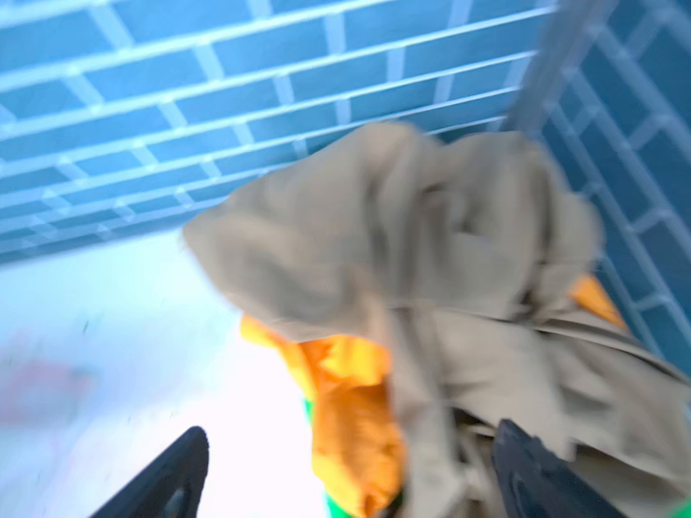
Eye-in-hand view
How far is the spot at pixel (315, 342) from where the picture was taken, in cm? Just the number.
24.8
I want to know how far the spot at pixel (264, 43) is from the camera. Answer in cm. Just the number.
27.6
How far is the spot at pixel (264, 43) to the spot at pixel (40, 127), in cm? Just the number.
25.4
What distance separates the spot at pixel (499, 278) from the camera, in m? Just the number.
0.216
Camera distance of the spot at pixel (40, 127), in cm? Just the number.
31.0
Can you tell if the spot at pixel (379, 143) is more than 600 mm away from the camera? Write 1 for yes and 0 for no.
0
